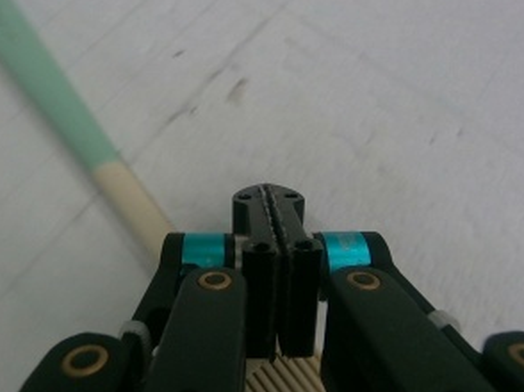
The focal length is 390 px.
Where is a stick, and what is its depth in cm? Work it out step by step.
Position in the image: (34, 66)
Endpoints: (51, 125), (83, 100)
Size in the image = sqrt((83 - 51)**2 + (125 - 100)**2) = 41 px
Real size ~ 1.3 cm
Distance = focal length * real size / size in the image = 390 * 1.3 / 41 = 12.4 cm
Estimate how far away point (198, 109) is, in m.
0.126
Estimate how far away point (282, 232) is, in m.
0.082
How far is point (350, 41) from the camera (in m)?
0.138
